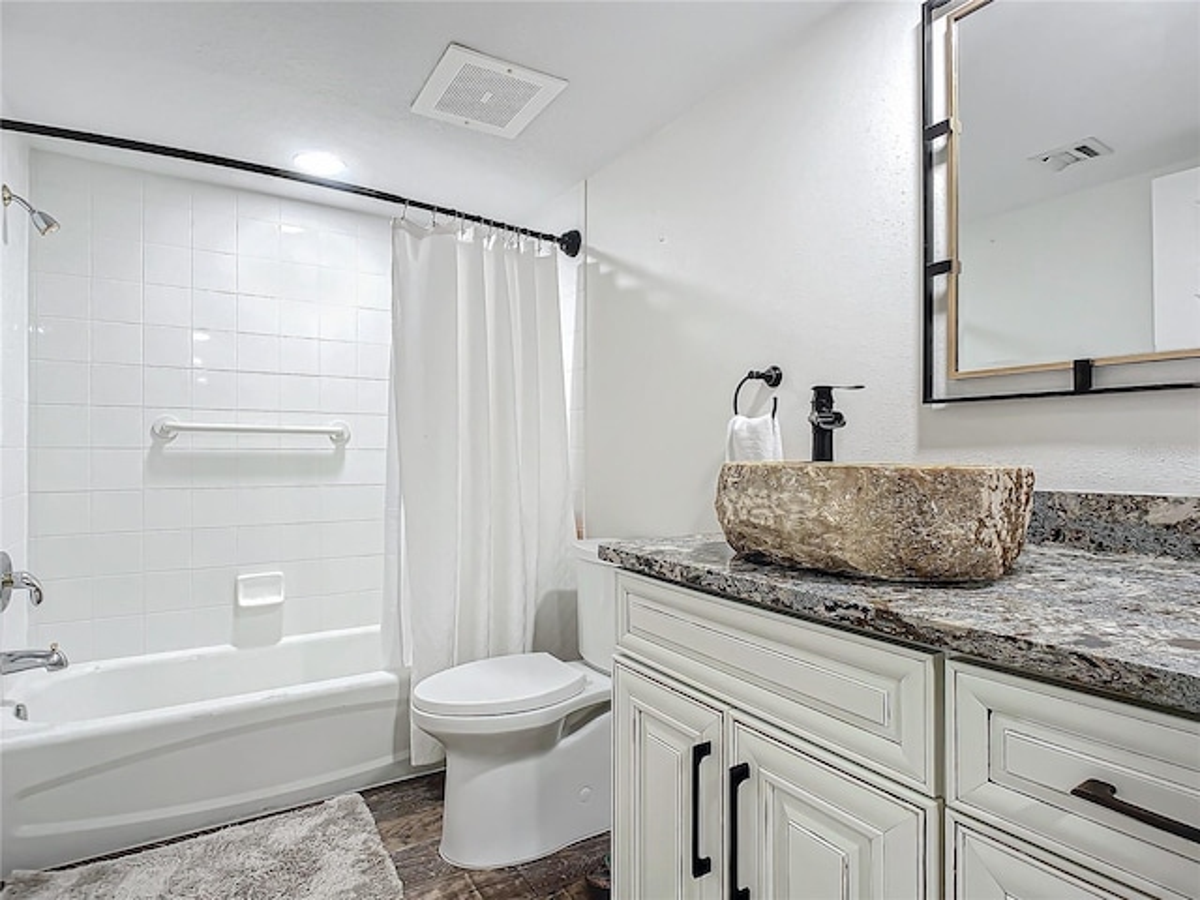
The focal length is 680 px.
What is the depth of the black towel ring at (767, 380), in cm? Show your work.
Endpoints: (732, 402), (781, 370)
Physical span ≈ 15.3 cm
Span in the image = √((781 - 732)² + (402 - 370)²) = 59 px
Depth = focal length × physical span / span in the image = 680 × 15.3 / 59 = 176.3 cm
